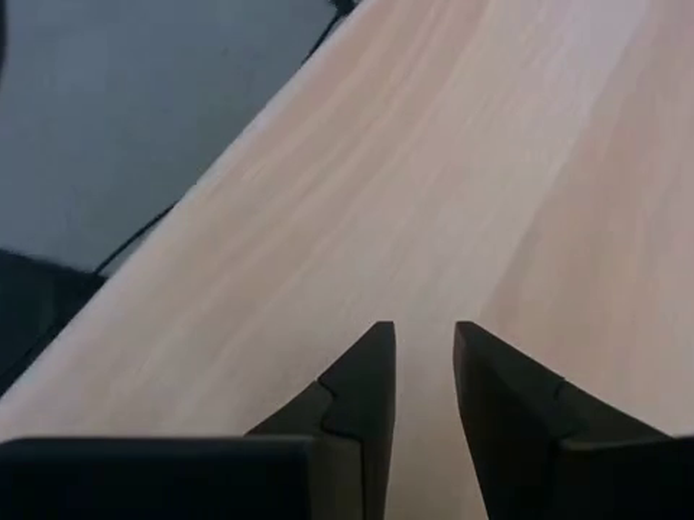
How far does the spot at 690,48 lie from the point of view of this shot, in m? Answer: It's 0.175 metres away.
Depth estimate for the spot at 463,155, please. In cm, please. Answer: Estimated at 14.7 centimetres.
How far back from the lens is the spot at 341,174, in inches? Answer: Maybe 5.5 inches.
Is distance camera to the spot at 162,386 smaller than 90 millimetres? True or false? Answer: false
